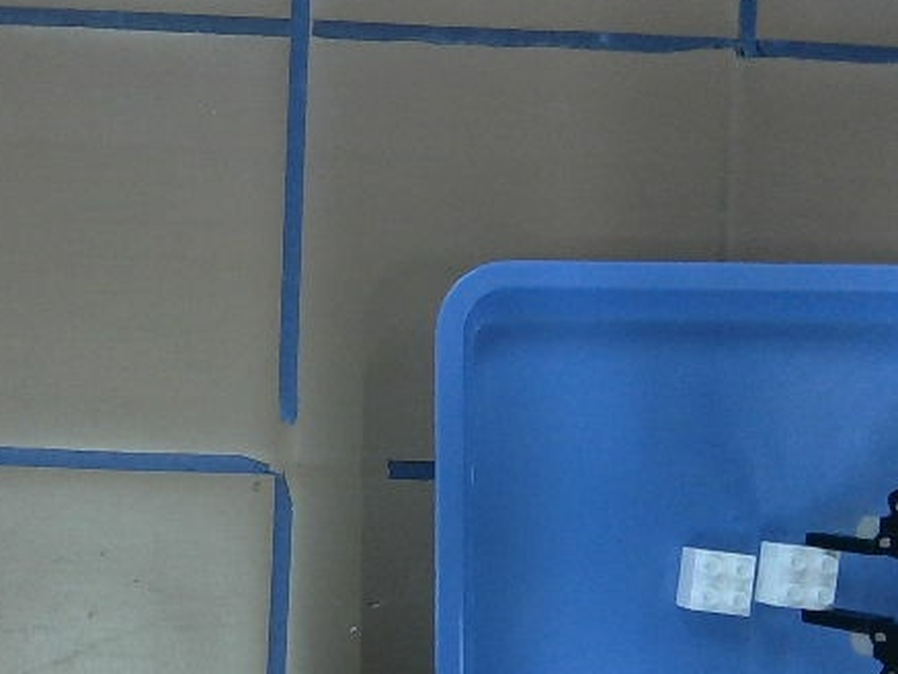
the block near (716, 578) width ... 36 mm
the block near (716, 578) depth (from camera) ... 497 mm
